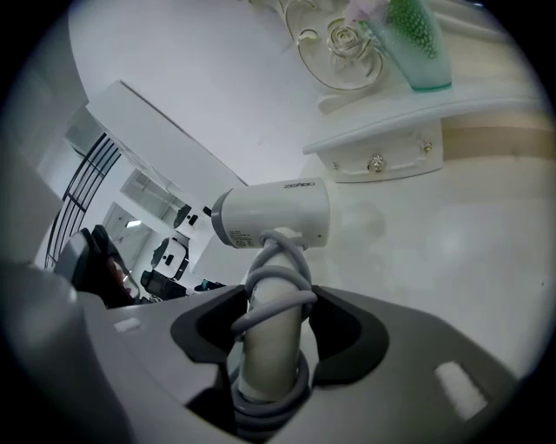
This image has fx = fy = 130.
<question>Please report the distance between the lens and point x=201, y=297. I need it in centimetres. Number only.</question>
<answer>7.1</answer>
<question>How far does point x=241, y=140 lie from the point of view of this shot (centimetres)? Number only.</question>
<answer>42.6</answer>
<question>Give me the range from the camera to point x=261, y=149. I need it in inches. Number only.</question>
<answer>16.6</answer>
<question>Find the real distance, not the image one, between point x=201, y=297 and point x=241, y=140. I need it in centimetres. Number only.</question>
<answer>49.9</answer>
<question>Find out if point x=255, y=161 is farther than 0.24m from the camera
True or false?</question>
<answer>True.</answer>
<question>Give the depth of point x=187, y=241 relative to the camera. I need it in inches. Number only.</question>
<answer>79.9</answer>
